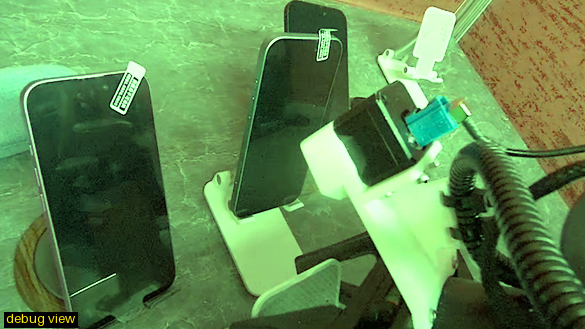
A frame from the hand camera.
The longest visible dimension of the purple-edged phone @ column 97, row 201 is 0.14 m.
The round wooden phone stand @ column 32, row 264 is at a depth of 0.29 m.
